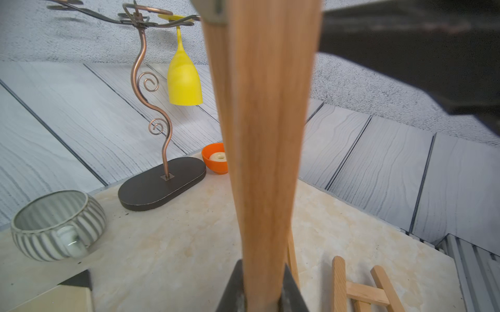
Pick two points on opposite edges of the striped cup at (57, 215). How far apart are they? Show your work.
Physical span ≈ 10.1 cm
Opposite edges: (55, 191), (62, 259)
Span in the image = √((62 − 55)² + (259 − 191)²) = 68 px
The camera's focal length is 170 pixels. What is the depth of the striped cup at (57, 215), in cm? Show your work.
Depth = focal length × physical span ÷ span in the image = 170 × 10.1 ÷ 68 = 25.2 cm
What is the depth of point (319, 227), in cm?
39.0
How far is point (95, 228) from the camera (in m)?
0.289
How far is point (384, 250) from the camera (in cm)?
36.5
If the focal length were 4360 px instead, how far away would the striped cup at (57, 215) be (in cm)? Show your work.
Depth = focal length × physical span ÷ span in the image = 4360 × 10.1 ÷ 68 = 647.6 cm
